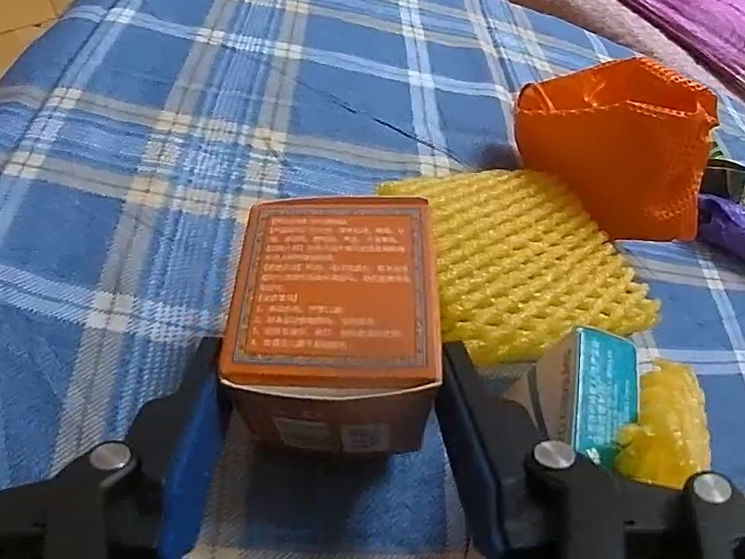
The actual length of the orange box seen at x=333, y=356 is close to six centimetres.
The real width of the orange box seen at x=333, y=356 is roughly four centimetres.
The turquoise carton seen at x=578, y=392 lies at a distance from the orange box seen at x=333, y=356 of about six centimetres.
